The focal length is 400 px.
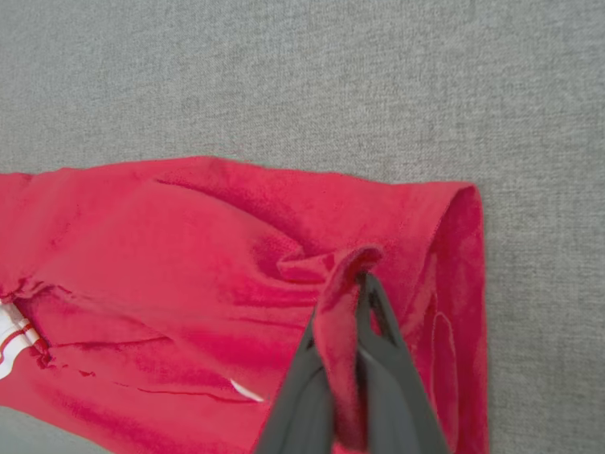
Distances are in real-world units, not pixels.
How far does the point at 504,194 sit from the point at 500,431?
0.242 feet

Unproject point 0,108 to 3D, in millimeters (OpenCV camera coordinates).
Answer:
(-217, -85, 301)

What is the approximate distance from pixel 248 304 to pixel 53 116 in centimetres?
19.9

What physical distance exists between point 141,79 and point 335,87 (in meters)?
0.117

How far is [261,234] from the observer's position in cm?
14.5

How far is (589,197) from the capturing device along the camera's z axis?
0.105 metres

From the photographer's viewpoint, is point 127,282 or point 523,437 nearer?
point 523,437

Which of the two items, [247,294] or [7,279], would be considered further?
[7,279]

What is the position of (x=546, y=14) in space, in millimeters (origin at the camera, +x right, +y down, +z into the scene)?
(77, -67, 114)

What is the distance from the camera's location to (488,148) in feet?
0.395

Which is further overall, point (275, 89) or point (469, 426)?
point (275, 89)

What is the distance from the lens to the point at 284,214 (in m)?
0.150

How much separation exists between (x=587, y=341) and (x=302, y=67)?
13.9cm

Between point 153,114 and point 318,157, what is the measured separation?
0.100 metres

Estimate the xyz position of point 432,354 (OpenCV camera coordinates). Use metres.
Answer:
(0.041, 0.041, 0.122)

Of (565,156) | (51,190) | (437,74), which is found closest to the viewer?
(565,156)

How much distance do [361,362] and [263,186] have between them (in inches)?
3.87

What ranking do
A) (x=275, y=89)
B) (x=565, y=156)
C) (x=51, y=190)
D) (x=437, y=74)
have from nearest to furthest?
(x=565, y=156)
(x=437, y=74)
(x=275, y=89)
(x=51, y=190)

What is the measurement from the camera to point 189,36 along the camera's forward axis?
197 mm

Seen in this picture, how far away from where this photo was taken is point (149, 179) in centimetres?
18.2

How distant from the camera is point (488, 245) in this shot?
119mm

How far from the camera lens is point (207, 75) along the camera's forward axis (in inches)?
7.38

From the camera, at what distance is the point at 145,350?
0.618ft
